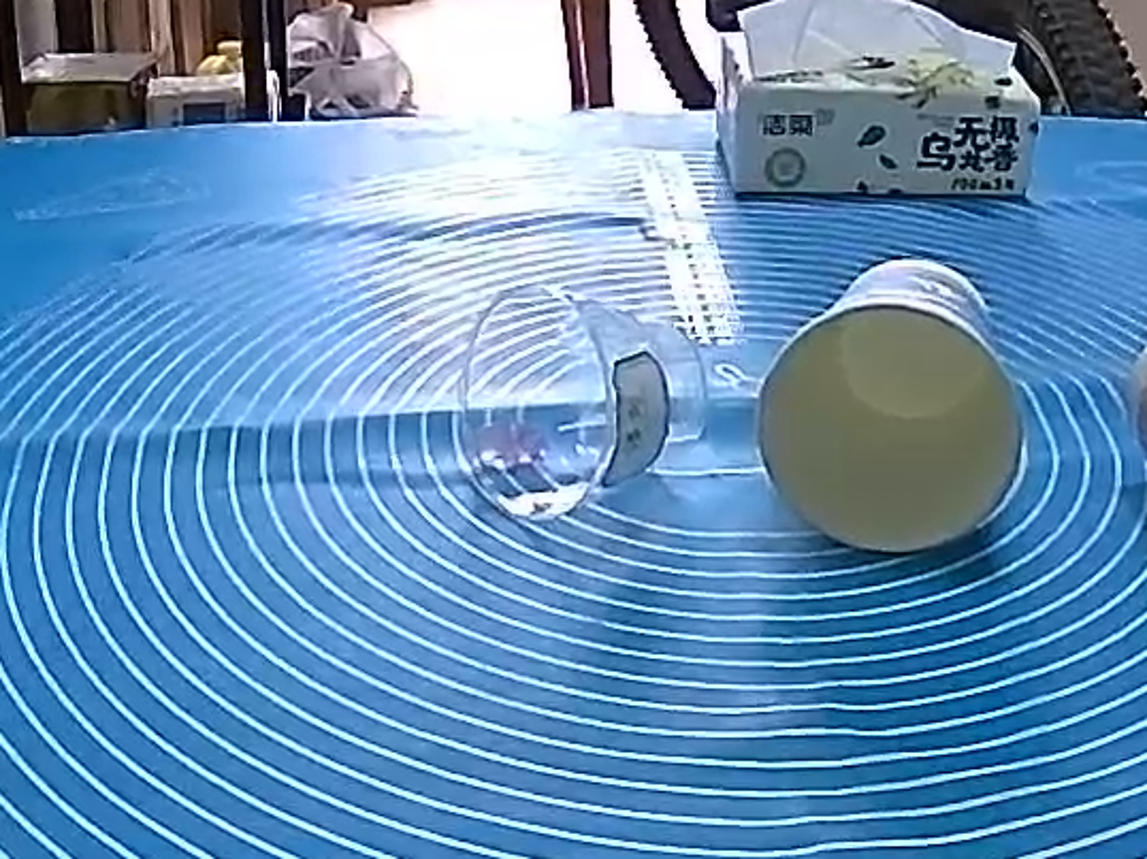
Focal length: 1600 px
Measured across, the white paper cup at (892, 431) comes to 6.7 cm.
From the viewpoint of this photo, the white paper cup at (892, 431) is 41.2 cm away.
